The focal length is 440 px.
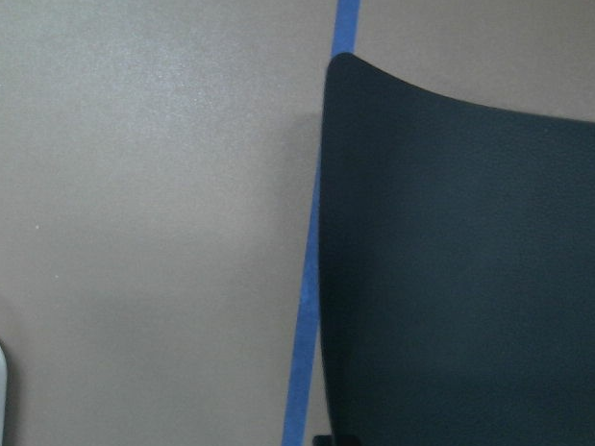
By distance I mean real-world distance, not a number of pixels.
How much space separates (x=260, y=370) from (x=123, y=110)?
0.475ft

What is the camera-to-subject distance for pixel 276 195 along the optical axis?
0.691ft

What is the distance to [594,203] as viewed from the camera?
0.641 feet

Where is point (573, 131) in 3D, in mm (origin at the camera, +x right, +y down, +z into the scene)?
(122, -41, 195)

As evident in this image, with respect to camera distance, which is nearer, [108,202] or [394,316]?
[394,316]

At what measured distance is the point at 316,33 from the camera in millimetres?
205

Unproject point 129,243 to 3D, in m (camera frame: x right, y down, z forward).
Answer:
(-0.084, 0.010, 0.222)

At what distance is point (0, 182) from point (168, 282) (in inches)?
4.10

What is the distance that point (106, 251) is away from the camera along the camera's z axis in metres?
0.223

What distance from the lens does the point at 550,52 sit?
0.630 feet

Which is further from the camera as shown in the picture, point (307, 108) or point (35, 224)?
point (35, 224)

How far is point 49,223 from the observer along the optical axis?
0.226m

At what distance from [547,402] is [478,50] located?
0.158 m

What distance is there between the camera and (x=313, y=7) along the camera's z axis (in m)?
0.205

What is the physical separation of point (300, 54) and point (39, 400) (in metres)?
0.221

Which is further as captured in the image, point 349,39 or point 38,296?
point 38,296

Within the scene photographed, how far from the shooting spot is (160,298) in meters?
0.221

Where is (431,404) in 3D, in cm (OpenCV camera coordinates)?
(5.9, 8.0, 19.7)

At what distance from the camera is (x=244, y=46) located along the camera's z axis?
21.2cm

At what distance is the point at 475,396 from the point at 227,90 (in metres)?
0.181

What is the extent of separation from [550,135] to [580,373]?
0.106 m
